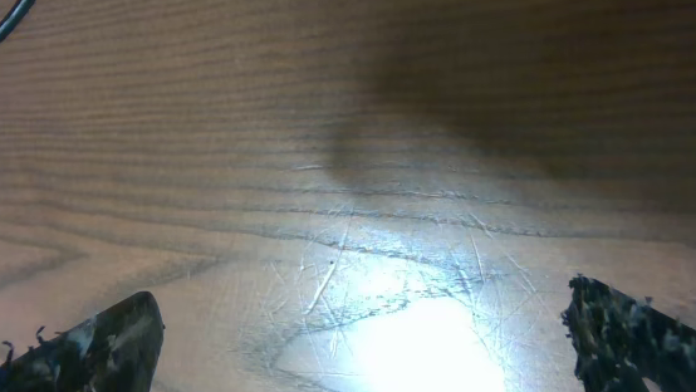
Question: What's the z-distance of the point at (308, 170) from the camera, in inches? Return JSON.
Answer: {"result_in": 6.2}

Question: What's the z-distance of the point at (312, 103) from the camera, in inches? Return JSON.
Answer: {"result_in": 5.9}

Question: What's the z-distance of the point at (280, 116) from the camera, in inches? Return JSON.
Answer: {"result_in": 6.1}

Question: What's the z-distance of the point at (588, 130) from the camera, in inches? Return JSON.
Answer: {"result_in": 5.0}

